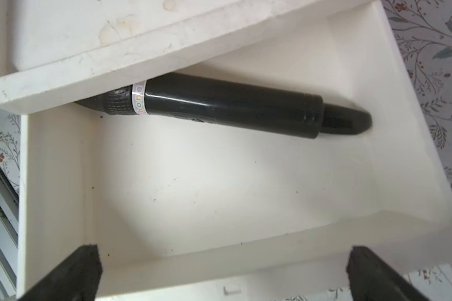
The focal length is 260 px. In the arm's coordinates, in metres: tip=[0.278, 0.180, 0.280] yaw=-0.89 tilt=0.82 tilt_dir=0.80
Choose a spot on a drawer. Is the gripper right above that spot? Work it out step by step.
Drawer: at (258, 266)
Going straight down, the gripper lands at: (243, 238)
Gap right in the picture ≈ 0.010 m
Gap up in the picture ≈ -0.010 m
Picture right, in the arm's axes = (cos(yaw), sin(yaw)) = (cos(-0.89), sin(-0.89)) = (0.629, -0.777)
Picture up, in the arm's axes = (-sin(yaw), cos(yaw)) = (0.777, 0.629)
Move = gap right × picture right + gap up × picture up = 0.010 × (0.629, -0.777) + (-0.010) × (0.777, 0.629) = (-0.001, -0.014) m
New position = tip + move = (0.278, 0.180) + (-0.001, -0.014) = (0.277, 0.166) m
Length of the move = √((-0.001)² + (-0.014)²) = 0.014 m
Lined up (within 0.02 m)? 0.014 < 0.02, so yes
